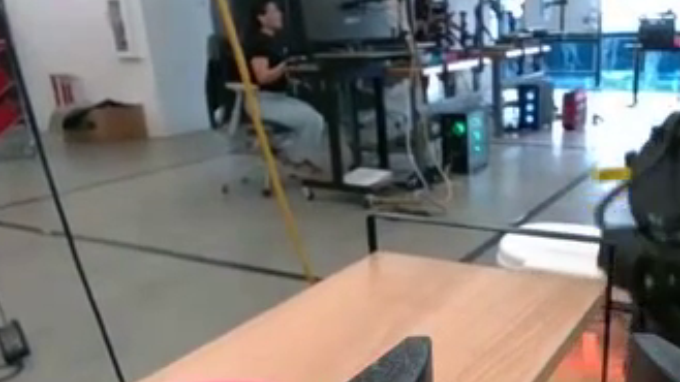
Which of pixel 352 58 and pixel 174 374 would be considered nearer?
pixel 174 374

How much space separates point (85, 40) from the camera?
236.38 inches

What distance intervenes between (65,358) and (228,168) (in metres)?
2.759

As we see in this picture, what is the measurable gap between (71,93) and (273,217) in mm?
2937

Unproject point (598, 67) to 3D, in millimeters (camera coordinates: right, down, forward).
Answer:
(1773, -866, 4474)

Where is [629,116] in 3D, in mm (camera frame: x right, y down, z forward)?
(2030, -540, 4510)

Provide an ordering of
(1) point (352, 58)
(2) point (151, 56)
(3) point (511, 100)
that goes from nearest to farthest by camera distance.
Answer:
(1) point (352, 58) → (3) point (511, 100) → (2) point (151, 56)

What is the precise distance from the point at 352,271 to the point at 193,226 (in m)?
3.596

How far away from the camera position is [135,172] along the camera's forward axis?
17.392 feet

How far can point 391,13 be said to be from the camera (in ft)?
14.867

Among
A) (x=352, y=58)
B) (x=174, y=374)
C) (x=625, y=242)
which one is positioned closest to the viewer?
(x=174, y=374)

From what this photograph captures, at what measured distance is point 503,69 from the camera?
488.2 cm

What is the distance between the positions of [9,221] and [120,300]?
1.765 metres

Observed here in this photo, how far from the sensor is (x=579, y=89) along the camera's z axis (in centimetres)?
456.1

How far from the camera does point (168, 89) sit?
5967 millimetres

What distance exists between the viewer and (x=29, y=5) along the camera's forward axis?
6.081 m

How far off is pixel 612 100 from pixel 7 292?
379.0 centimetres

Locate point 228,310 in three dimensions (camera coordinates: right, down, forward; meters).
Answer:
(-0.440, 0.491, 2.815)

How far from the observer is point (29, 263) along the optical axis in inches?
144.02

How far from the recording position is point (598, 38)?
451.2cm

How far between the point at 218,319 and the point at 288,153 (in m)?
1.998

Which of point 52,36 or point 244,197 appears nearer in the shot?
point 244,197

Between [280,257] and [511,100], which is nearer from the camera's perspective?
[280,257]
